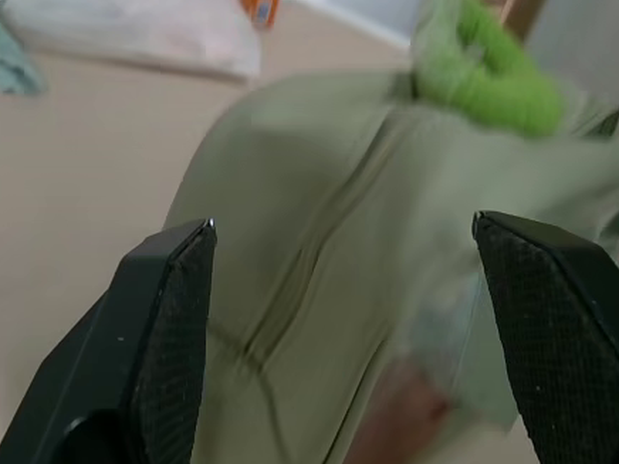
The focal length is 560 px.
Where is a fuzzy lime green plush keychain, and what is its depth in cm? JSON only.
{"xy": [472, 68], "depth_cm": 18.5}
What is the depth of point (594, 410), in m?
0.07
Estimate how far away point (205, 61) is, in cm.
53.2
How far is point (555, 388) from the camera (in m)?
0.07
